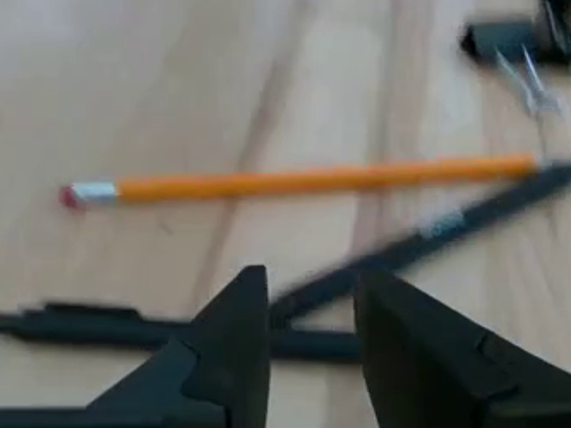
Query: Along the approach direction, how far is the orange pencil at (300, 180) past the fingertips (meters)? Just the number.
Result: 0.099
